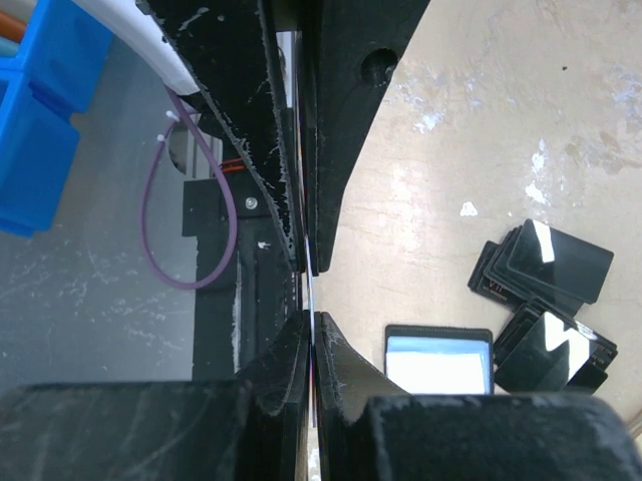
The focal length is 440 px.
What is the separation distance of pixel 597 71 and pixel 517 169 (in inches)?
5.71

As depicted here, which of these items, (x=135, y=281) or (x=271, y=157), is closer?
(x=271, y=157)

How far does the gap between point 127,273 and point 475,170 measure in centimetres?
39.9

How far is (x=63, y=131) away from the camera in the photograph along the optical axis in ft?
1.666

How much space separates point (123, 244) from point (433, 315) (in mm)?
351

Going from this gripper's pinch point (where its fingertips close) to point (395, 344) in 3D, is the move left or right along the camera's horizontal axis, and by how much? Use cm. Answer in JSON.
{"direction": "right", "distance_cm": 7.7}

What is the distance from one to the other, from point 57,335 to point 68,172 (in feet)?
0.639

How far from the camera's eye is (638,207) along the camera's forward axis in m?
0.436

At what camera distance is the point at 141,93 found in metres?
0.539

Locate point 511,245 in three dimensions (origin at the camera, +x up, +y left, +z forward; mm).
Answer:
(-5, -187, 427)

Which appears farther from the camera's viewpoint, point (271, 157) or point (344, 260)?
point (344, 260)

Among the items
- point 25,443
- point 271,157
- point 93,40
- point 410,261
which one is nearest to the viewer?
point 25,443

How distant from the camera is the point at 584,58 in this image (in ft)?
1.573

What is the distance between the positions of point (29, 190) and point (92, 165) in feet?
0.253

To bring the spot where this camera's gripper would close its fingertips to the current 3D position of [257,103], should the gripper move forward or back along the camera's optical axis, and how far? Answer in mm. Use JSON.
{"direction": "back", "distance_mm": 51}

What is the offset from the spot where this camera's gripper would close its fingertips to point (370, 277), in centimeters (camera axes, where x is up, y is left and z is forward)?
(-1.0, -5.4, 30.9)

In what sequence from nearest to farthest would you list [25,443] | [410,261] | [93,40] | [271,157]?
[25,443] < [271,157] < [410,261] < [93,40]

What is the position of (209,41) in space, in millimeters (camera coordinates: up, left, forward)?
(38, 21, 83)

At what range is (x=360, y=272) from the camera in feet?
1.509

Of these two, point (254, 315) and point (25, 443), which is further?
point (254, 315)

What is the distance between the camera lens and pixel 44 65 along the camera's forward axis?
0.455 m

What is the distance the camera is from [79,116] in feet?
1.784

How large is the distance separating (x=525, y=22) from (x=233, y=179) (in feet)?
1.244

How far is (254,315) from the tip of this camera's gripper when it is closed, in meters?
0.324

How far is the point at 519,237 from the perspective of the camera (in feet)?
1.394

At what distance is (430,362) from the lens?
42.6cm

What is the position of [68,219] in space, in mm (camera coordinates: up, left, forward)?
(24, 300, 513)
